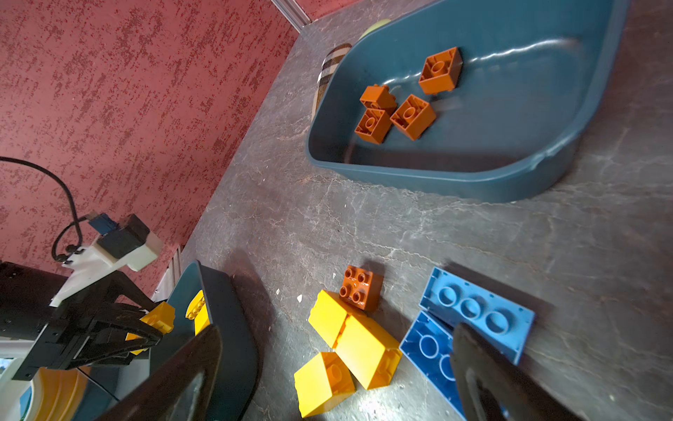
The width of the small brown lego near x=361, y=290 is 1.4 inches.
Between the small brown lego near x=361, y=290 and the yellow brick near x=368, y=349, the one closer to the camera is the yellow brick.
